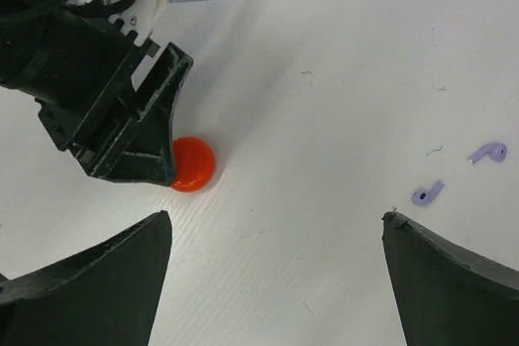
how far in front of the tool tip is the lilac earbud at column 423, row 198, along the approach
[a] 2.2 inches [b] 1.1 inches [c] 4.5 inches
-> c
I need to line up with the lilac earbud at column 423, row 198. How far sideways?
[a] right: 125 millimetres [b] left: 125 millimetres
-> a
